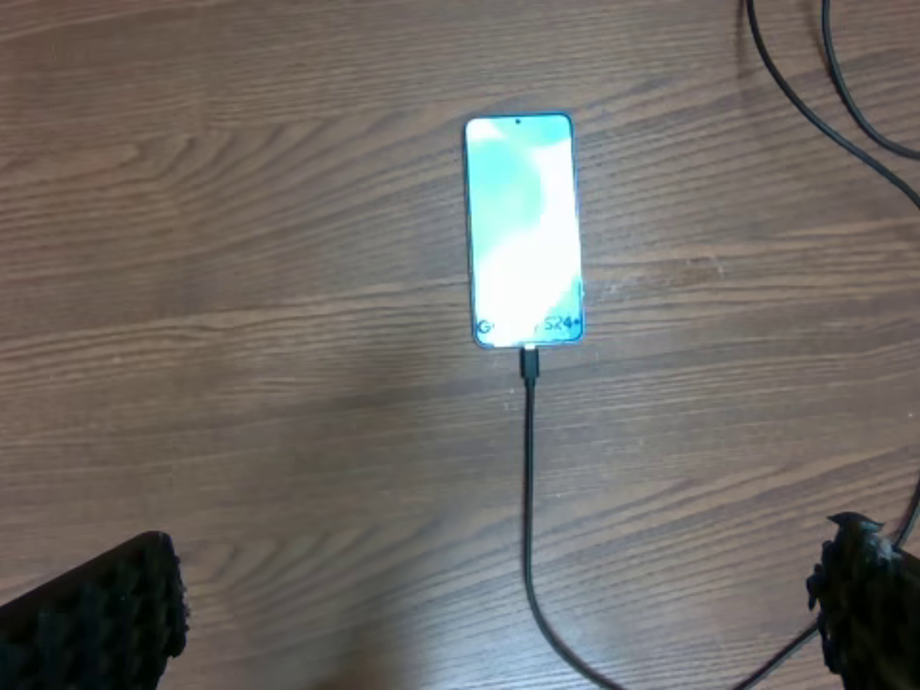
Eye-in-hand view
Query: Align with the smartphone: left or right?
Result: right
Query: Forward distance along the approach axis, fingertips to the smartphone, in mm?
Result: 350 mm
